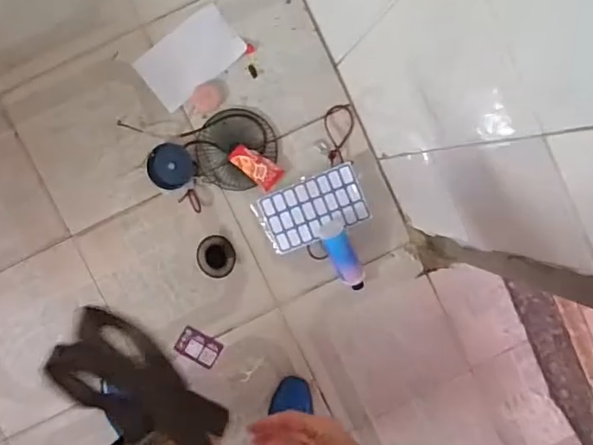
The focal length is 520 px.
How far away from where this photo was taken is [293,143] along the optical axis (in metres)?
1.020

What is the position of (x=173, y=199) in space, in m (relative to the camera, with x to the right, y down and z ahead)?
(-0.234, -0.044, 0.984)

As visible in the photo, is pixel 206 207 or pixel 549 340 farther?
pixel 549 340

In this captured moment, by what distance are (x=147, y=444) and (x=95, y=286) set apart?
0.648 meters

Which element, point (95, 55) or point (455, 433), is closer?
point (95, 55)

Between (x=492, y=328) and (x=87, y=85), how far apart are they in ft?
3.050

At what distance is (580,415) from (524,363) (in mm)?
164

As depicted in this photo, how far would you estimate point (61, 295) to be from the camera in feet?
3.256

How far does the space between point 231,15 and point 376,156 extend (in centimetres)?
38.2

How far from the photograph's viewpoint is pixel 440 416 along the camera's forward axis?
107.6cm

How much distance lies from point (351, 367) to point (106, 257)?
53.1 centimetres

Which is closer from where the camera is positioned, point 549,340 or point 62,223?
point 62,223

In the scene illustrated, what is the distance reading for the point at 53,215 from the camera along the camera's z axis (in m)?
0.981

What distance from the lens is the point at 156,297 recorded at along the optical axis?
3.271 ft

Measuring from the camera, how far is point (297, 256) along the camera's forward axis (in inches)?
40.41

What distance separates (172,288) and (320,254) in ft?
0.969

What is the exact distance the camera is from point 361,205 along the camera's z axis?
1.011 m

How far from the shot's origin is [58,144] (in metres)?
0.963

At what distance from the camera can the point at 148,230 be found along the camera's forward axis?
988 mm

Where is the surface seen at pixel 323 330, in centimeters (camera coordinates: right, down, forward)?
(5.4, 21.6, 105.1)

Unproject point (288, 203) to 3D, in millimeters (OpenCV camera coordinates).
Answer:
(-17, -36, 1012)
